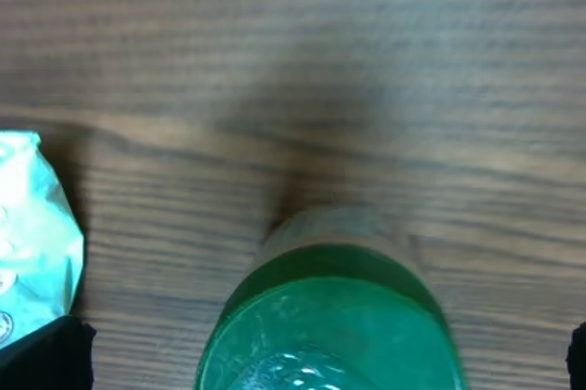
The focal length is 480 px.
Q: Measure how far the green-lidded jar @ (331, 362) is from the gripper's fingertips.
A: roughly 0.2 in
